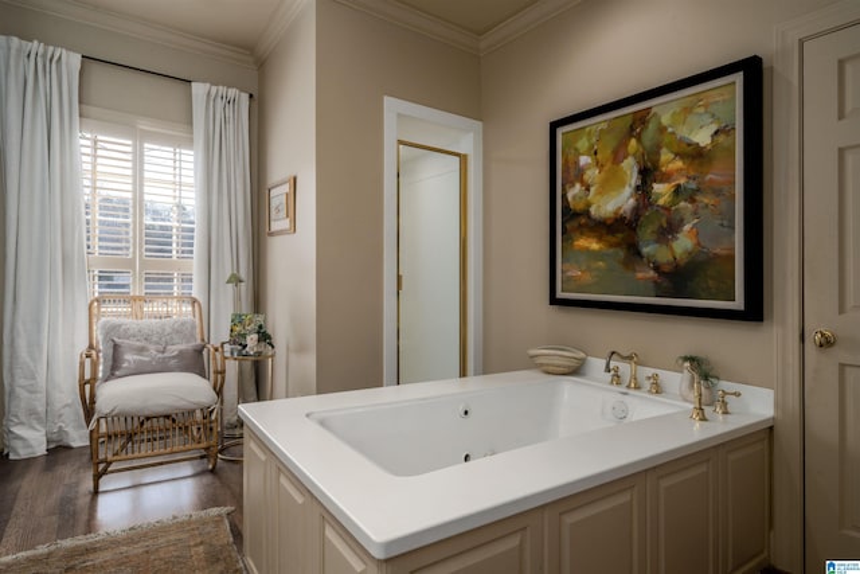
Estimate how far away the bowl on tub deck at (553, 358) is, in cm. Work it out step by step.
Edge pixels: (528, 355), (587, 357)
Real size ≈ 32.3 cm
Size in pixels = √((587 - 528)² + (357 - 355)²) = 59 px
Focal length ≈ 490 px
Distance = focal length · real size / size in pixels = 490 · 32.3 / 59 = 268.3 cm
